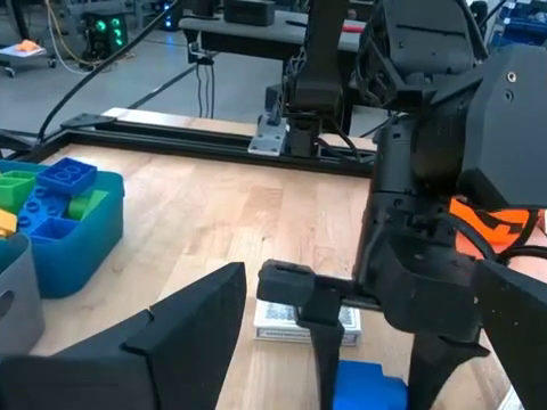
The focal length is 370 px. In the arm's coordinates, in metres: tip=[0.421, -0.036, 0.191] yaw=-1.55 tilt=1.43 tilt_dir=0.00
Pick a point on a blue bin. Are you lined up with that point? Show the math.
Blue bin: pixel (70, 257)
Where the gripper would land if it went straight down: below the picture
Error right in the picture ≈ -0.206 m
Error up in the picture ≈ 0.164 m
Picture right, in the arm's axes = (cos(yaw), sin(yaw)) = (cos(-1.55), sin(-1.55)) = (0.021, -1.000)
Picture up, in the arm's axes = (-sin(yaw), cos(yaw)) = (1.000, 0.021)
Move = error right · picture right + error up · picture up = -0.206 · (0.021, -1.000) + 0.164 · (1.000, 0.021) = (0.160, 0.209) m
Target = tip + move = (0.421, -0.036) + (0.160, 0.209) = (0.581, 0.173) m
Length of the move = √(0.160² + 0.209²) = 0.263 m
Lined up (within 0.02 m)? 0.263 ≥ 0.02, so no
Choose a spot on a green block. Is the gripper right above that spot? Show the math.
Green block: pixel (1, 191)
Where the gripper would land if it went straight down: below the picture
Error right in the picture ≈ -0.286 m
Error up in the picture ≈ 0.209 m
Picture right, in the arm's axes = (cos(yaw), sin(yaw)) = (cos(-1.55), sin(-1.55)) = (0.021, -1.000)
Picture up, in the arm's axes = (-sin(yaw), cos(yaw)) = (1.000, 0.021)
Move = error right · picture right + error up · picture up = -0.286 · (0.021, -1.000) + 0.209 · (1.000, 0.021) = (0.203, 0.290) m
Target = tip + move = (0.421, -0.036) + (0.203, 0.290) = (0.624, 0.254) m
Length of the move = √(0.203² + 0.290²) = 0.354 m
Lined up (within 0.02 m)? 0.354 ≥ 0.02, so no
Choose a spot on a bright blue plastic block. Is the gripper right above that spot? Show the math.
Bright blue plastic block: pixel (66, 177)
Where the gripper would land if it went straight down: below the picture
Error right in the picture ≈ -0.246 m
Error up in the picture ≈ 0.240 m
Picture right, in the arm's axes = (cos(yaw), sin(yaw)) = (cos(-1.55), sin(-1.55)) = (0.021, -1.000)
Picture up, in the arm's axes = (-sin(yaw), cos(yaw)) = (1.000, 0.021)
Move = error right · picture right + error up · picture up = -0.246 · (0.021, -1.000) + 0.240 · (1.000, 0.021) = (0.235, 0.251) m
Target = tip + move = (0.421, -0.036) + (0.235, 0.251) = (0.656, 0.215) m
Length of the move = √(0.235² + 0.251²) = 0.344 m
Lined up (within 0.02 m)? 0.344 ≥ 0.02, so no
